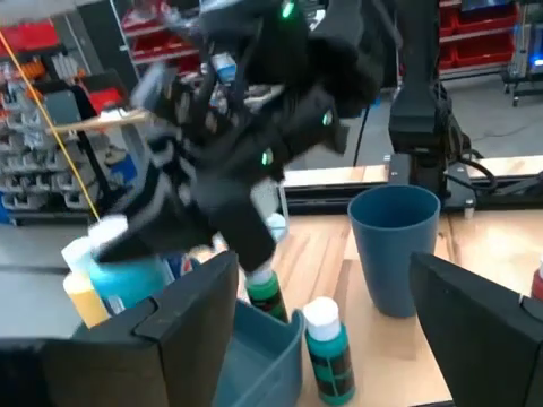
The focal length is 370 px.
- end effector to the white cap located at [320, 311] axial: 14.3 centimeters.
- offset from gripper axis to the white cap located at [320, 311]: 1.1 centimeters right, then 11.8 centimeters down.
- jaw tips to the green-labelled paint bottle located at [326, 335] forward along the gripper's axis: 13.5 centimeters.
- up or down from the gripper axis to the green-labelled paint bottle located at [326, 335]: Down.
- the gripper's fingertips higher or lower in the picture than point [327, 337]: Higher.
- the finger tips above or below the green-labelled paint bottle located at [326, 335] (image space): Above.
